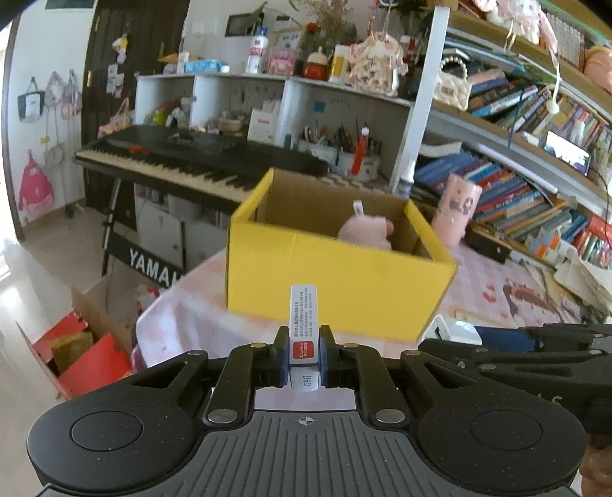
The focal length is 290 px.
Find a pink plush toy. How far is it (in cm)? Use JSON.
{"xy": [367, 231], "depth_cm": 36.6}
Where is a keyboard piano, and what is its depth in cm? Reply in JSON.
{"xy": [191, 160], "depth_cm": 72.7}
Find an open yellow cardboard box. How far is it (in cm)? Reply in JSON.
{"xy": [337, 279], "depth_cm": 28.5}
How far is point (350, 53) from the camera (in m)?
0.601
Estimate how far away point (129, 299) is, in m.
1.129
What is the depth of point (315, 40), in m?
0.764
